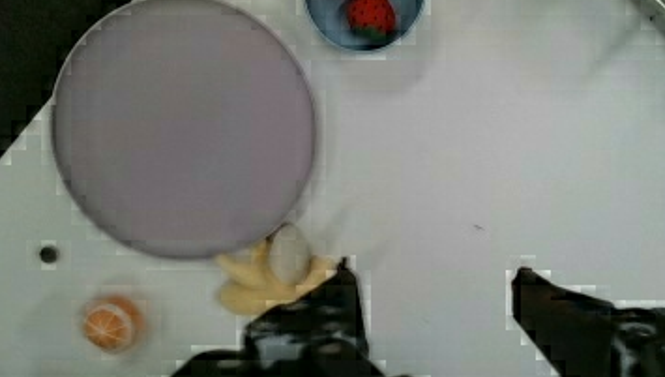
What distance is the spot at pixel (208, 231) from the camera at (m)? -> 0.535 m
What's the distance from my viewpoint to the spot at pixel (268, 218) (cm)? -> 53.7 cm
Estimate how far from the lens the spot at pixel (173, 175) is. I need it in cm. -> 53.8 cm
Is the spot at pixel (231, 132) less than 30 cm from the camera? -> no
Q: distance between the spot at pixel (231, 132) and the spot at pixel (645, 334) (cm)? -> 45.4 cm
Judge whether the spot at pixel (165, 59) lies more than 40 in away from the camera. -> no
